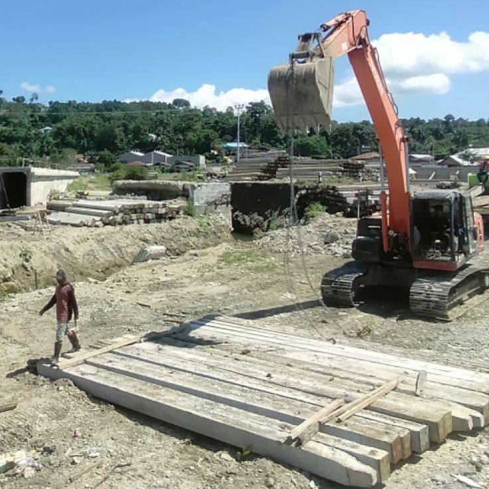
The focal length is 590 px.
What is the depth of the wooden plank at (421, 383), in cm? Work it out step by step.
Opposite edges: (423, 370), (417, 396)
True size ~ 25.3 cm
Size in the image = sqrt((423 - 417)**2 + (396 - 370)**2) = 27 px
Distance from the camera = focal length * true size / size in the image = 590 * 25.3 / 27 = 552.9 cm
